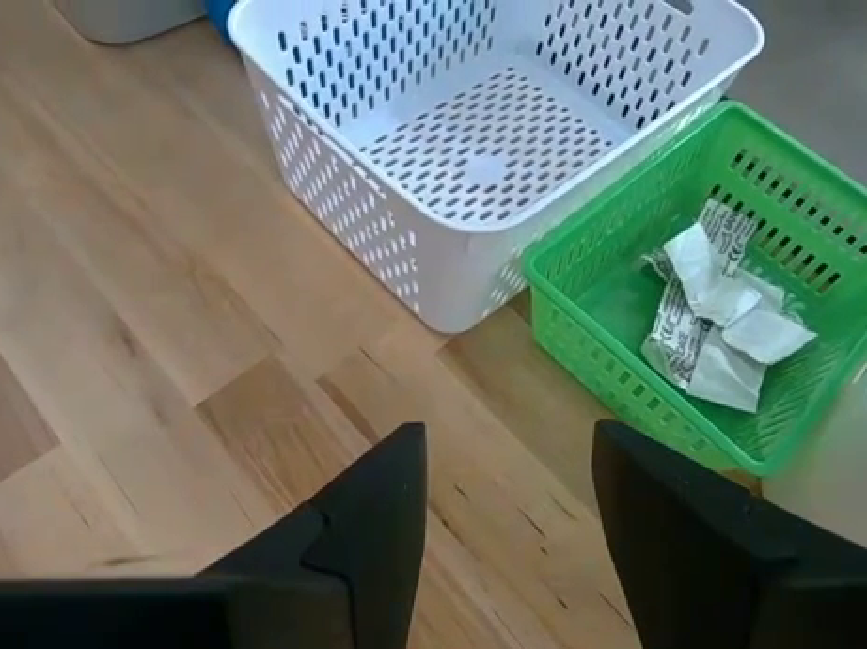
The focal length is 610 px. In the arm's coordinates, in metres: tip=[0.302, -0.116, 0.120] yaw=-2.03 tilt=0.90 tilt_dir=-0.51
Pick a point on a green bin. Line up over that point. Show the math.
Green bin: pixel (732, 283)
Spot straight below the gripper: (466, 575)
Error right in the image ≈ 0.125 m
Error up in the image ≈ 0.129 m
Image right, in the arm's axes = (cos(yaw), sin(yaw)) = (cos(-2.03), sin(-2.03)) = (-0.443, -0.896)
Image up, in the arm's axes = (-sin(yaw), cos(yaw)) = (0.896, -0.443)
Move = error right · image right + error up · image up = 0.125 · (-0.443, -0.896) + 0.129 · (0.896, -0.443) = (0.060, -0.169) m
Target = tip + move = (0.302, -0.116) + (0.060, -0.169) = (0.362, -0.285) m
Distance to move = √(0.060² + (-0.169)²) = 0.179 m
Lined up to begin with (within 0.02 m)? 0.179 ≥ 0.02, so no
